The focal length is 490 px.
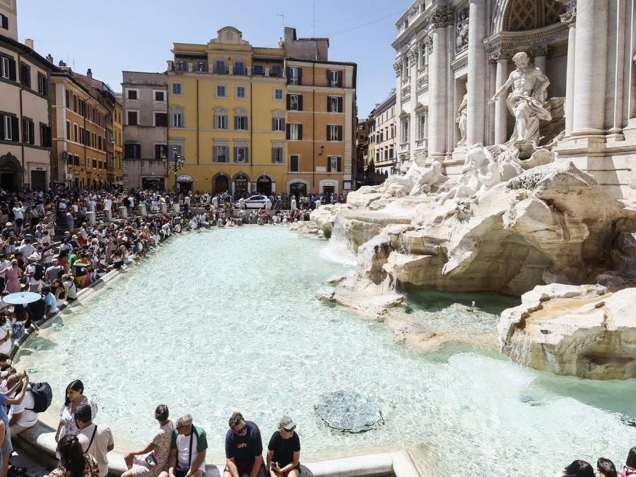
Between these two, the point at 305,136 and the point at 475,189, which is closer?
the point at 475,189

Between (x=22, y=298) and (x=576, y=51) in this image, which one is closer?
(x=22, y=298)

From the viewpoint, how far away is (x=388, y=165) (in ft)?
163

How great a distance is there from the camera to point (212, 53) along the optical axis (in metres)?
38.1

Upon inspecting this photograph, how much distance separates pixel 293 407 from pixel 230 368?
154 cm

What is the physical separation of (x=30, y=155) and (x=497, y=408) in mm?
26139

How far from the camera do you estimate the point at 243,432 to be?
453cm

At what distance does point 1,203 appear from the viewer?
55.2ft

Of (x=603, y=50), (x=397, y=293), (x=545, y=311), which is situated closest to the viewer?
(x=545, y=311)

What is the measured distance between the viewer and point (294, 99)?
1575 inches

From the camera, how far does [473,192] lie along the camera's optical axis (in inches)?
471

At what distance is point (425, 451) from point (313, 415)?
1.43 meters

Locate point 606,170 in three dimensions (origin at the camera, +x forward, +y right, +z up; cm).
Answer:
(1288, 757, 178)

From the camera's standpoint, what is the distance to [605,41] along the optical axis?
12.8m

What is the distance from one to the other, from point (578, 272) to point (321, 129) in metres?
33.5

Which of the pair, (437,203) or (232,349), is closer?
(232,349)

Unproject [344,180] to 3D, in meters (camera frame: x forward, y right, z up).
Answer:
(41.44, 2.24, 4.89)

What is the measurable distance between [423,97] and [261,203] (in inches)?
488

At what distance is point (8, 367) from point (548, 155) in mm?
14640

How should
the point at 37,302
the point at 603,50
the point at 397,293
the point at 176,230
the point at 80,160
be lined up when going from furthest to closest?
the point at 80,160
the point at 176,230
the point at 603,50
the point at 397,293
the point at 37,302

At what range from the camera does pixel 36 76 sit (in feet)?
85.0

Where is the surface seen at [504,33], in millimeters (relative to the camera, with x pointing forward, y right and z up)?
(18166, 6893, 7584)

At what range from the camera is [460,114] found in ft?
73.0
